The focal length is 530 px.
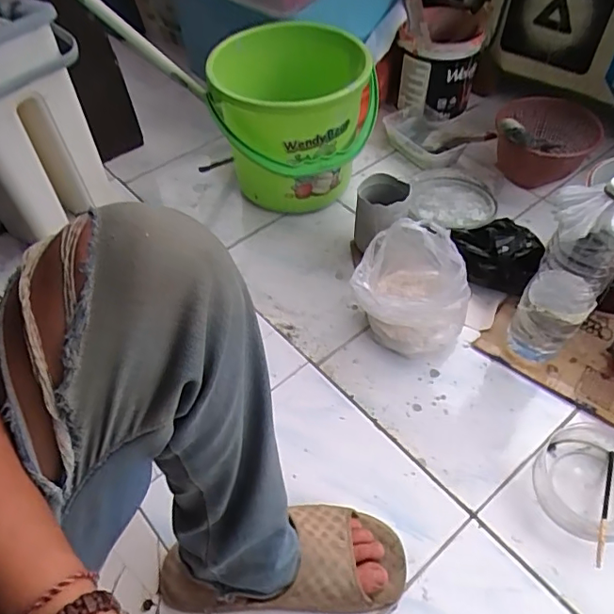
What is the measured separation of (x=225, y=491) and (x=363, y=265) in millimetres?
406

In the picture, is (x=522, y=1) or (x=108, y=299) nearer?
(x=108, y=299)

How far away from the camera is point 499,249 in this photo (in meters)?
0.876

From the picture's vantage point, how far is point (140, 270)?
32.4cm

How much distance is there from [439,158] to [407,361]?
1.905ft

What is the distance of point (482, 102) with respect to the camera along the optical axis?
151.5 cm

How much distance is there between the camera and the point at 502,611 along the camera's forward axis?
1.915 ft

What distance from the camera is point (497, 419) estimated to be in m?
0.771

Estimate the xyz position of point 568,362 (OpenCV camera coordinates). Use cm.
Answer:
(40.0, 8.4, 81.0)

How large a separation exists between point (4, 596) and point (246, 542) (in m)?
0.266

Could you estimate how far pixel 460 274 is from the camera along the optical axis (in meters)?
0.743

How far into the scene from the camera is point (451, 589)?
0.595 meters

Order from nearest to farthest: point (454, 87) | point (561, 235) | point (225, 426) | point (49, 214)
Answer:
1. point (225, 426)
2. point (561, 235)
3. point (49, 214)
4. point (454, 87)

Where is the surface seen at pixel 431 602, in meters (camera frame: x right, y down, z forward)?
(0.138, 0.327, 0.587)

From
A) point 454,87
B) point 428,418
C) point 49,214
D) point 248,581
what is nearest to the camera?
point 248,581

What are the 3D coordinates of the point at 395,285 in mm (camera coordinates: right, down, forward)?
(151, -36, 906)

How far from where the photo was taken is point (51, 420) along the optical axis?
12.86 inches

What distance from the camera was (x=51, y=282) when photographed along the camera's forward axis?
326 mm

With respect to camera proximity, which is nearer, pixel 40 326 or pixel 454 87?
pixel 40 326

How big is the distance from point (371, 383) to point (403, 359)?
0.069 meters

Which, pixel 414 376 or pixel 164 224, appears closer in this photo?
pixel 164 224

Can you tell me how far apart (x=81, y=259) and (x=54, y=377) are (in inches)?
2.91

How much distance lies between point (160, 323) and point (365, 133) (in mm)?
803
